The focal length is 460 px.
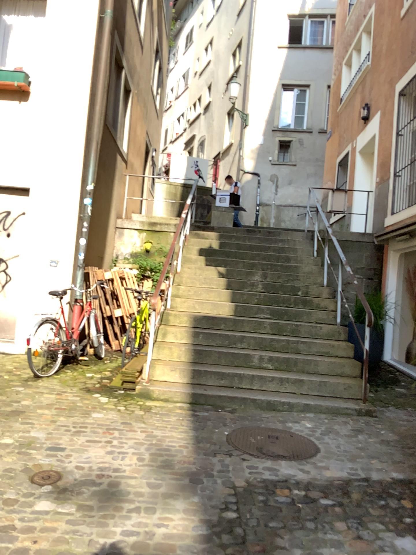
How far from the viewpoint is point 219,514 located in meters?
2.48

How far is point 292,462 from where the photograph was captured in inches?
128

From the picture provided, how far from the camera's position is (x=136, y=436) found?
11.5 feet

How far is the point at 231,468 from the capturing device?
3.07 meters

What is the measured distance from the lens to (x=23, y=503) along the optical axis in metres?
2.44

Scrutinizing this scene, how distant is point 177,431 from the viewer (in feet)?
12.0

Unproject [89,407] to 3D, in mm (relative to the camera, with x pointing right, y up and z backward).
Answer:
(-1051, -1152, -4027)

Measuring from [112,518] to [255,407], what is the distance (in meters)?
2.32

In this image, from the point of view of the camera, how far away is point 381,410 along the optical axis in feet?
15.5

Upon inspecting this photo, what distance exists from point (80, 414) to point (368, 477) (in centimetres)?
229

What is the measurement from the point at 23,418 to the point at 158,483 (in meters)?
1.47

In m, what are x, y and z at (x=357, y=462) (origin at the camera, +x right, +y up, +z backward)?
(1.06, -1.33, -3.29)

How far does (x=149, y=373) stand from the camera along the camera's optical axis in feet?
15.8

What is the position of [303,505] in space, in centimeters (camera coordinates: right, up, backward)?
(54, -131, -262)

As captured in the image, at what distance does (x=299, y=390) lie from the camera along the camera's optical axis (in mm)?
4805
